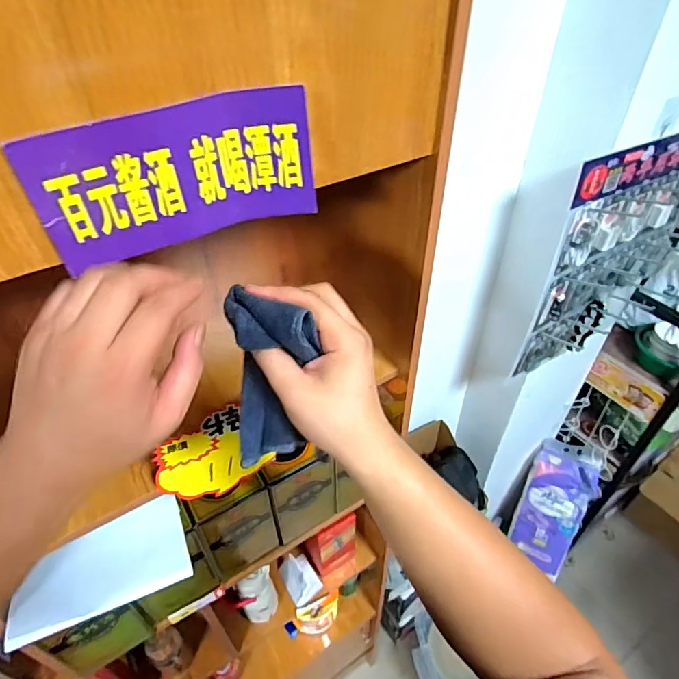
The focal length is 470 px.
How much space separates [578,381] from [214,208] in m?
1.484

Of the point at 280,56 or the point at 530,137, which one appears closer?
the point at 280,56

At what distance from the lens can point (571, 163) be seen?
0.929 meters

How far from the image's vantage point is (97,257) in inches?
13.75

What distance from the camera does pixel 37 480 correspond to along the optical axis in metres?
0.286

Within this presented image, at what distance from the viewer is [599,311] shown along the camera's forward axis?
1198 mm

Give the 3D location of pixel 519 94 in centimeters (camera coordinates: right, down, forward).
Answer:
(36.2, -49.4, 94.7)

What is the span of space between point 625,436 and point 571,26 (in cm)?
127.5

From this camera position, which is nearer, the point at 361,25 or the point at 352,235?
the point at 361,25

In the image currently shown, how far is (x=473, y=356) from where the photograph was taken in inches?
55.11

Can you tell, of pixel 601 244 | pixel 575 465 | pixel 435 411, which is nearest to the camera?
pixel 601 244

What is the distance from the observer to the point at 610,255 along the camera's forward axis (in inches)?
41.36

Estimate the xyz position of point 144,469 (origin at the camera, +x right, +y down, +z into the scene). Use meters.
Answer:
(-0.240, 0.161, 0.579)

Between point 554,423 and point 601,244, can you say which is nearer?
point 601,244

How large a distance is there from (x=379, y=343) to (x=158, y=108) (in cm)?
47.1

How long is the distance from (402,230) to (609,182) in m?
0.581

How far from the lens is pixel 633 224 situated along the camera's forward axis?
1.018 m

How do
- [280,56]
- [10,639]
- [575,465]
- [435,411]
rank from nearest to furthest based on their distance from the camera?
1. [280,56]
2. [10,639]
3. [435,411]
4. [575,465]

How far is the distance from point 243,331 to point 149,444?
0.338 feet

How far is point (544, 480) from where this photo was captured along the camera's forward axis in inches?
67.49

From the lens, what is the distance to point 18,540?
0.920ft

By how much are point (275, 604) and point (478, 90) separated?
121.0cm

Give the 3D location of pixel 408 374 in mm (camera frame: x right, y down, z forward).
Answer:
(101, 52, 689)
